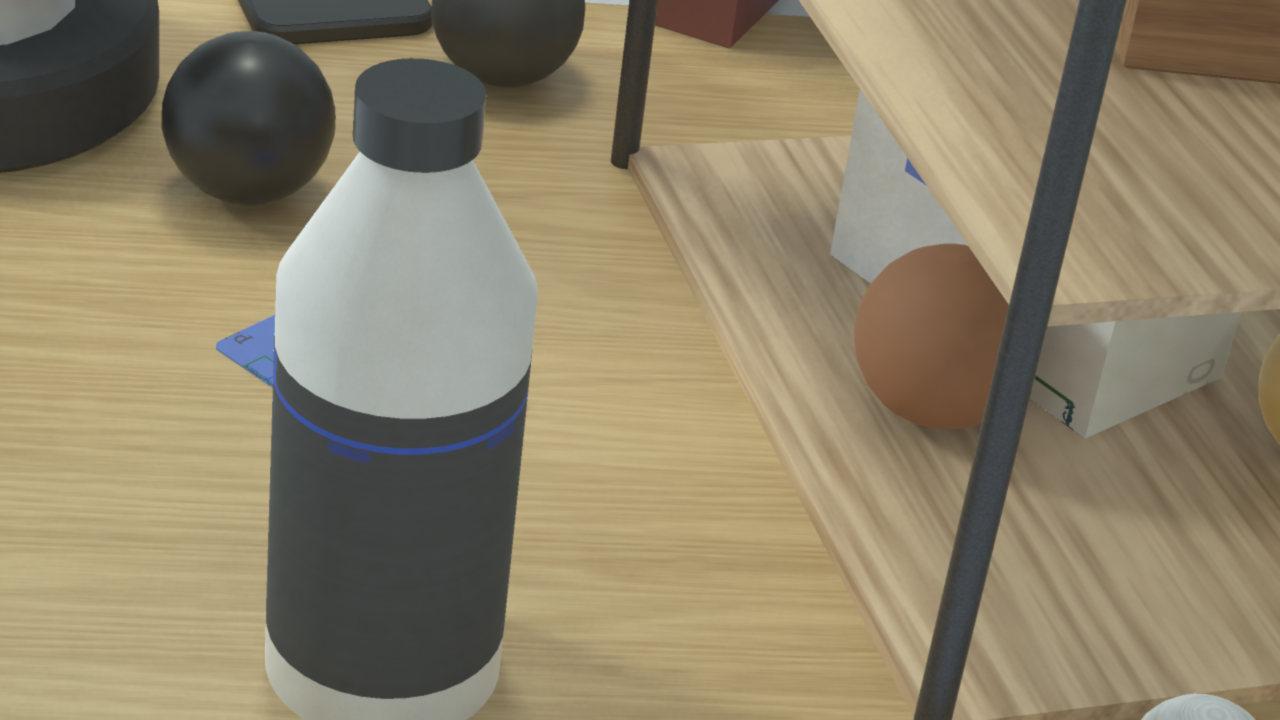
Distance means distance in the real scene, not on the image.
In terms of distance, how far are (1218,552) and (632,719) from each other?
19.3cm

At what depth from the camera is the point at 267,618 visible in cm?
65.8

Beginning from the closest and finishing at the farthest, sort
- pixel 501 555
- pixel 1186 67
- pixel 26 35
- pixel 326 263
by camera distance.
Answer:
pixel 326 263, pixel 501 555, pixel 1186 67, pixel 26 35

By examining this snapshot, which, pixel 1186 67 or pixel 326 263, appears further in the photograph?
pixel 1186 67

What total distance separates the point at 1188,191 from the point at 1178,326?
0.145 meters

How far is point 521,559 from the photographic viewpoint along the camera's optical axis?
71.8 cm

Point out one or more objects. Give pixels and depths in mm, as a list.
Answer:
- ball (248, 118): 816 mm

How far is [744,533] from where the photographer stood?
0.738 meters

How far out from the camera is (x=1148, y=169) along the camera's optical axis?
2.143 feet

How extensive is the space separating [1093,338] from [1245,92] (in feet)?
0.340

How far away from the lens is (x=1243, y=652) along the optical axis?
70.9 centimetres

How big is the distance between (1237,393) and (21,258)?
1.294 feet

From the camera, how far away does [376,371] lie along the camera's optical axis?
1.920 ft

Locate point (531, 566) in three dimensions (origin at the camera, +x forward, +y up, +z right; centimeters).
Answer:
(71.6, -5.8, -3.1)

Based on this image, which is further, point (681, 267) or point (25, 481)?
point (681, 267)

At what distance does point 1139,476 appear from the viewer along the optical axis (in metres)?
0.772

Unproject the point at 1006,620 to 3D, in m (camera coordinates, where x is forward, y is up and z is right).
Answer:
(0.709, -0.073, 0.103)

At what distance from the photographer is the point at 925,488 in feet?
2.479
